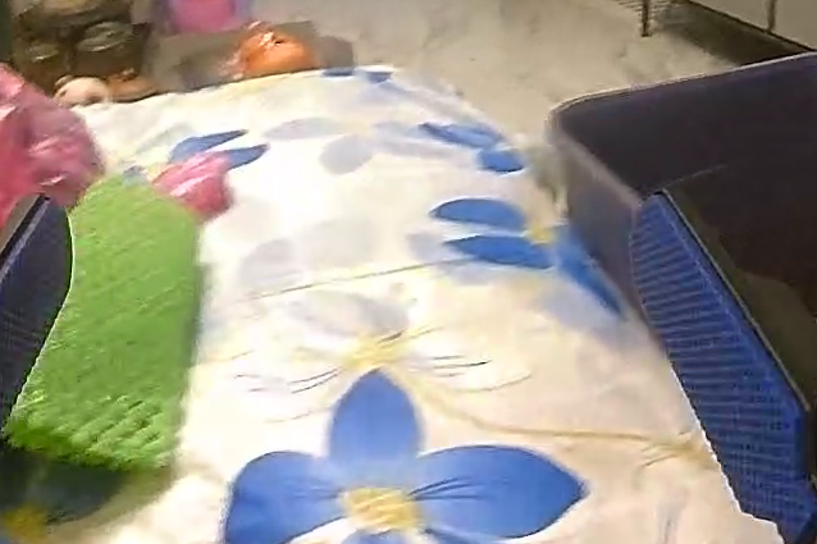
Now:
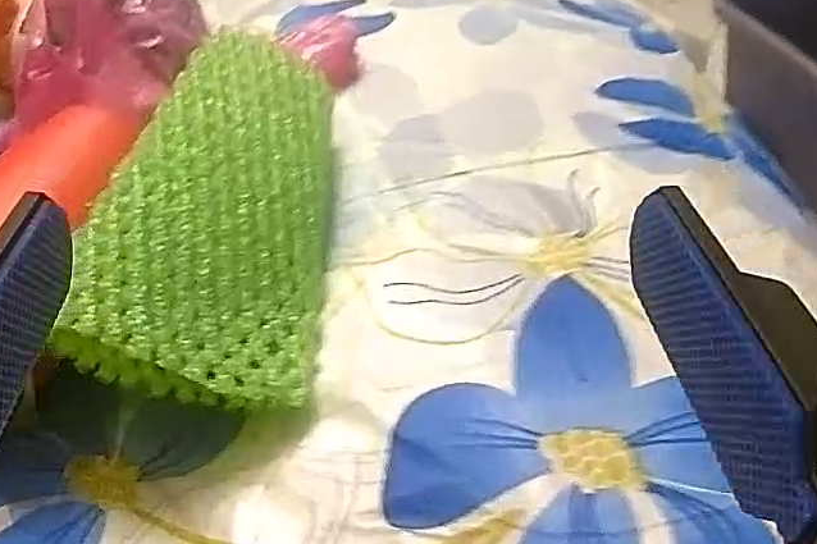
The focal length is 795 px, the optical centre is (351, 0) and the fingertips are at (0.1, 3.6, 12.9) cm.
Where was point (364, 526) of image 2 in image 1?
out of view
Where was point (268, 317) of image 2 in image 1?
[138, 400]
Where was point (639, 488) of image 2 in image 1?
[417, 530]
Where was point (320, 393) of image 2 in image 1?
[180, 457]
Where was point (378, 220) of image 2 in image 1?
[232, 326]
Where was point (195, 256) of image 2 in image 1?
[81, 354]
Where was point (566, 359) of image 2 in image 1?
[368, 433]
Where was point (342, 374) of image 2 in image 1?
[197, 443]
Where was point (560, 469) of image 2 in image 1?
[354, 515]
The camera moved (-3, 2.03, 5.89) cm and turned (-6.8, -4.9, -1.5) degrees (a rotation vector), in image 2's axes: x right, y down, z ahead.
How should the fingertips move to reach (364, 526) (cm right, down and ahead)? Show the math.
In image 1: out of view, so can't triangulate
Estimated depth ≈ 14.0 cm
Right of the camera ≈ 0.3 cm
Down from the camera ≈ 11.0 cm
Offset = (right, down, depth) − fingertips = (0.3, 11.0, 14.0) − (0.1, 3.6, 12.9) = (0.2, 7.4, 1.1) cm
Between the fingers? no
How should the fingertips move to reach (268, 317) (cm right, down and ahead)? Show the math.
In image 1: (138, 400)
Lens distortion: too large to triangulate
Estimated depth ≈ 18.2 cm
Right of the camera ≈ -2.0 cm
Down from the camera ≈ 7.7 cm
Offset = (right, down, depth) − fingertips = (-2.0, 7.7, 18.2) − (0.1, 3.6, 12.9) = (-2.1, 4.1, 5.3) cm
Between the fingers? no
